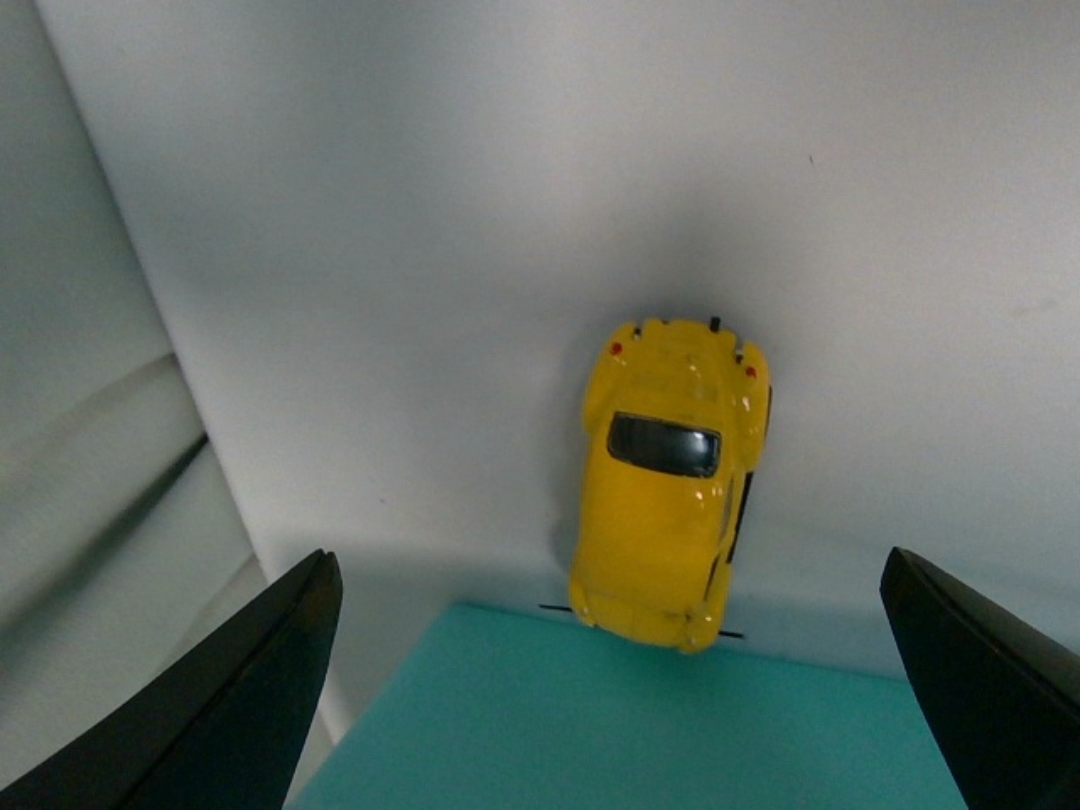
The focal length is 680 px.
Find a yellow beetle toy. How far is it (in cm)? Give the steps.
Pixel: (674, 481)
Opposite edges: (584, 460), (746, 494)
Apparent size = sqrt((746 - 584)^2 + (494 - 460)^2) = 166 px
Real size ≈ 4.1 cm
Depth = focal length * real size / apparent size = 680 * 4.1 / 166 = 16.8 cm
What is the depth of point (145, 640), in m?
0.22
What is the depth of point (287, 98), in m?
0.18
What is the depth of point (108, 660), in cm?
19.8
